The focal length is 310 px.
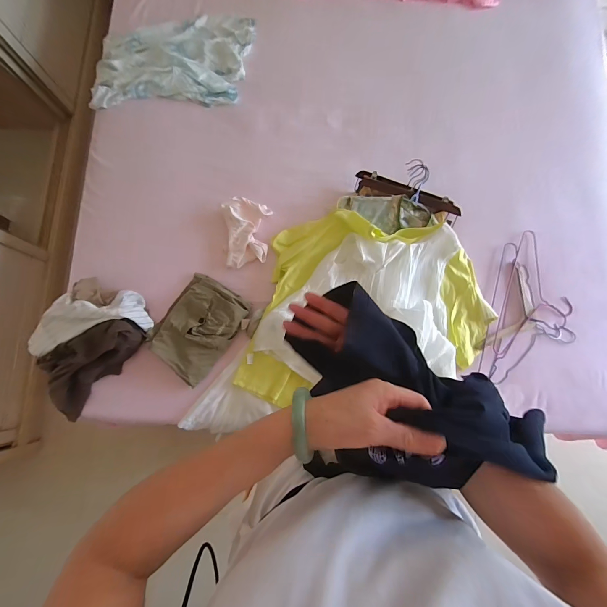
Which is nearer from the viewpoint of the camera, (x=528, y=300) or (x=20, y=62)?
(x=528, y=300)

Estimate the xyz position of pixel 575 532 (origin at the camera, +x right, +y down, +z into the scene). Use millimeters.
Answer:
(238, 201, 263)

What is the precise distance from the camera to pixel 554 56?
1.06 meters

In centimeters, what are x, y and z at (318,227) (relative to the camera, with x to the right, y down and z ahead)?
(4.4, -22.1, 92.0)

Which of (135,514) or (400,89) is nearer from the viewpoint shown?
(135,514)

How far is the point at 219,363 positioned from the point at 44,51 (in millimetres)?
1558

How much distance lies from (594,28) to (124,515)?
5.825 ft

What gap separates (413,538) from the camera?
242mm

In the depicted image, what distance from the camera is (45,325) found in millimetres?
886

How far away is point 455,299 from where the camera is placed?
907 mm

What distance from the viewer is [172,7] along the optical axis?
3.975ft

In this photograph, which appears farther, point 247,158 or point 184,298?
point 247,158

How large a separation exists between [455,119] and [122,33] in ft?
4.01

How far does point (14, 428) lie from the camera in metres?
1.20

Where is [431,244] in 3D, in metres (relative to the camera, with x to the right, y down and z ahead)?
(0.362, -0.165, 0.885)

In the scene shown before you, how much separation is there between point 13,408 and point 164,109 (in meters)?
1.24

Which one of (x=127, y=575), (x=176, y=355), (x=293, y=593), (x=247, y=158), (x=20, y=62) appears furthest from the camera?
(x=20, y=62)

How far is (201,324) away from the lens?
885mm

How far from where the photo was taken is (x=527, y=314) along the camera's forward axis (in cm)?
91.6

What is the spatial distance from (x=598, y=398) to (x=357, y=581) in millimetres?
1078

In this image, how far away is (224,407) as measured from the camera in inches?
34.20

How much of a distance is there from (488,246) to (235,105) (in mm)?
947

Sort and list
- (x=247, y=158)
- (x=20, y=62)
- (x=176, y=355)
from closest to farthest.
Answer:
(x=176, y=355) < (x=247, y=158) < (x=20, y=62)
